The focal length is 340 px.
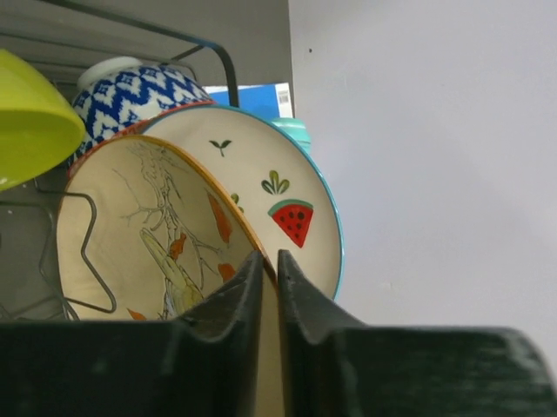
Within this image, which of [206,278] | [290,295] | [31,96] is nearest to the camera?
[290,295]

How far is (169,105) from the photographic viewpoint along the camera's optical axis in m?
0.205

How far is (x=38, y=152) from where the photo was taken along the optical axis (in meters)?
0.203

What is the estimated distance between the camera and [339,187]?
0.636 meters

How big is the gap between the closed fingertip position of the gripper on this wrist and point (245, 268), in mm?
31

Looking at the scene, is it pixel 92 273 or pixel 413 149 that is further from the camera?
pixel 413 149

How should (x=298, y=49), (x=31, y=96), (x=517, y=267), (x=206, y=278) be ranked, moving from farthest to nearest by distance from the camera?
(x=298, y=49), (x=517, y=267), (x=206, y=278), (x=31, y=96)

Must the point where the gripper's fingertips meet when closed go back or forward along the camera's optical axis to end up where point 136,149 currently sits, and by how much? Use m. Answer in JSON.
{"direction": "forward", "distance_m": 0.036}

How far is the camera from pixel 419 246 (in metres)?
0.591

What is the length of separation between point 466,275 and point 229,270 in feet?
1.736

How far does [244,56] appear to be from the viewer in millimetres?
488

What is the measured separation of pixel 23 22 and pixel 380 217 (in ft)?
1.778

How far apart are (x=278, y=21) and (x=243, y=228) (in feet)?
1.769

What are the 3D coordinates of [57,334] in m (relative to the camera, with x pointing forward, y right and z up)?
(0.034, -0.022, -0.012)

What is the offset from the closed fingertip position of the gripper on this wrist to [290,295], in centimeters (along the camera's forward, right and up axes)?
(-5.5, 0.7, -0.3)

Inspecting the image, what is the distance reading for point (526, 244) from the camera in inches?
20.25

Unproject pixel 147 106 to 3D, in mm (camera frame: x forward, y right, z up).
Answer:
(200, -77, 62)

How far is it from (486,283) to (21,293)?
2.017 feet

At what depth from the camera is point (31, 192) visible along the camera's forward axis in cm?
25.0

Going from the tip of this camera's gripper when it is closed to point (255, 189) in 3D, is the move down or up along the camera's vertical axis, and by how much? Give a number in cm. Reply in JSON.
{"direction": "up", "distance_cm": 3.6}

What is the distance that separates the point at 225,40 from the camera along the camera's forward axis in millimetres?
451

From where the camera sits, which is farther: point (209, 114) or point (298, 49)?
point (298, 49)

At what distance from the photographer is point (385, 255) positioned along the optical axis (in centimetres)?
62.4

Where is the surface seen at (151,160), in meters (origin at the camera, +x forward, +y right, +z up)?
(0.181, -0.067, 0.027)

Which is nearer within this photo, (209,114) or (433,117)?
(209,114)

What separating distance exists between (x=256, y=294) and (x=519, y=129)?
548 millimetres

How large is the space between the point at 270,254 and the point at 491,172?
1.404 feet
